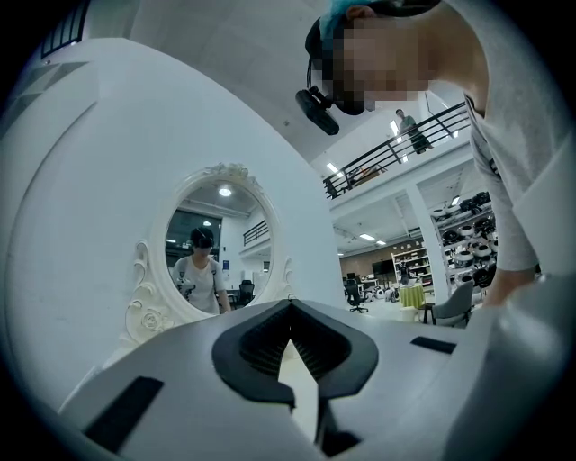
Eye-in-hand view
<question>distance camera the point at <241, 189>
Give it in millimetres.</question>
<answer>roughly 616 mm</answer>
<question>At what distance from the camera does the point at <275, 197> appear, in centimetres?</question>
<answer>roughly 74.2 cm</answer>
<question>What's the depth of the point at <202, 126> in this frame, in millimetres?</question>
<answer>roughly 541 mm</answer>
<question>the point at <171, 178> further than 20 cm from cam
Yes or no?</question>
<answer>yes</answer>
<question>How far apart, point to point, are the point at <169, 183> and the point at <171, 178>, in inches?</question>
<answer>roughly 0.9 in</answer>
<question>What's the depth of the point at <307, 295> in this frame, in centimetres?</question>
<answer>roughly 67.4 cm</answer>
